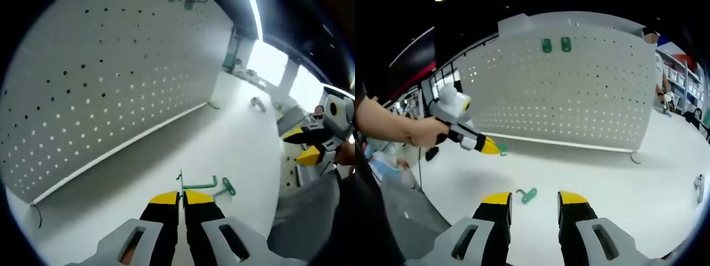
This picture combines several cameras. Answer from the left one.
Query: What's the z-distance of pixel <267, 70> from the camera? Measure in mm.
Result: 3102 millimetres
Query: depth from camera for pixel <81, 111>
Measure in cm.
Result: 12.3 centimetres
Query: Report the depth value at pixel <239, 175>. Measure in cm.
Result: 23.4 centimetres
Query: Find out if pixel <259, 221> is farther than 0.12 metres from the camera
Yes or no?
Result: yes
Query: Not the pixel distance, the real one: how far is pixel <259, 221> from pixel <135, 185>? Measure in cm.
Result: 26.0 centimetres
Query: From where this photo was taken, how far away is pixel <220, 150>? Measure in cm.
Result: 28.4 centimetres
